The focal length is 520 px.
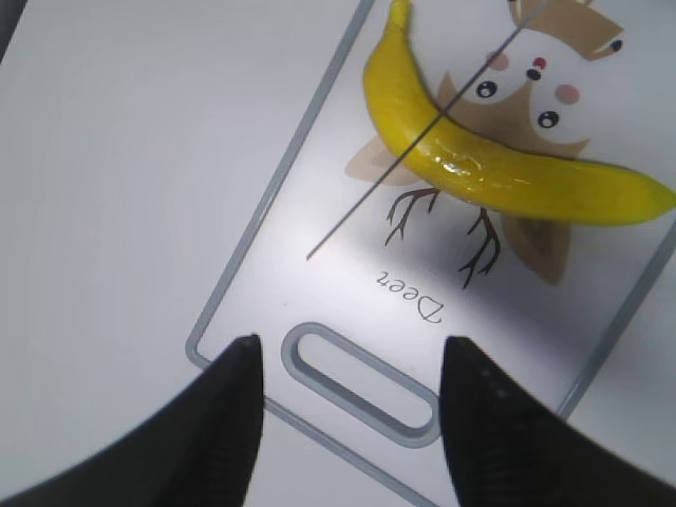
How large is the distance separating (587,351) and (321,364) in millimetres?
160

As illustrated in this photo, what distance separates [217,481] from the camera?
86 millimetres

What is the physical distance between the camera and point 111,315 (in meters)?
0.358

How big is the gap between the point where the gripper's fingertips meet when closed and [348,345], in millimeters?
210

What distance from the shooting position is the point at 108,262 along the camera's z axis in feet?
1.167

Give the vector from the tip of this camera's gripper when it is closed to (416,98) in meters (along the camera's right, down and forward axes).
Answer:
(0.039, -0.107, 0.160)

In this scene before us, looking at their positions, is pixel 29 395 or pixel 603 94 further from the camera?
pixel 29 395

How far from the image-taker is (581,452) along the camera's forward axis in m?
0.073

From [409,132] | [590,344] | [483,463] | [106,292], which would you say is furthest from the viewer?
[106,292]

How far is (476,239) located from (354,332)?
0.095m

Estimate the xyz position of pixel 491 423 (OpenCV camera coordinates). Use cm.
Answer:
(2.4, 3.0, 8.3)

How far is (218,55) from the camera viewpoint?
1.088 ft

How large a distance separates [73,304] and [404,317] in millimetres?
228

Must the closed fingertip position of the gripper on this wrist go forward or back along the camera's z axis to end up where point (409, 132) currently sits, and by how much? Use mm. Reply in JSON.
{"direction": "forward", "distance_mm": 157}

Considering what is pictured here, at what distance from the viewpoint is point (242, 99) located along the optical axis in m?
0.331

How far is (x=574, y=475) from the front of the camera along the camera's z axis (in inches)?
2.62

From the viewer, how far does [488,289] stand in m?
0.310

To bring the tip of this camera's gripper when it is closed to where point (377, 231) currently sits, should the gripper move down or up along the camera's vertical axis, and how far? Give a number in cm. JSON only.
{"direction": "up", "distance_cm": 3.6}

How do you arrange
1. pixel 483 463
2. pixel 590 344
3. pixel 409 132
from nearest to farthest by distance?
pixel 483 463
pixel 409 132
pixel 590 344

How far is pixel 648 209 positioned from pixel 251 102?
23.4 centimetres

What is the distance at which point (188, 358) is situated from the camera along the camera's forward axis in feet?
1.131

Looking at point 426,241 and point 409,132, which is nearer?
point 409,132

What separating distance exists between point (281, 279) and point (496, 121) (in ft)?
0.531

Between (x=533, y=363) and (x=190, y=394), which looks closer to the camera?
(x=190, y=394)

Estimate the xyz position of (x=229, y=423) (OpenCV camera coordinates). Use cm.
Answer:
(-2.0, 3.3, 9.3)

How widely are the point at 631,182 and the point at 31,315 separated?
0.389 m

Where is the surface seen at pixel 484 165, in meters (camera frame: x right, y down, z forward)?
(0.075, -0.038, 0.273)
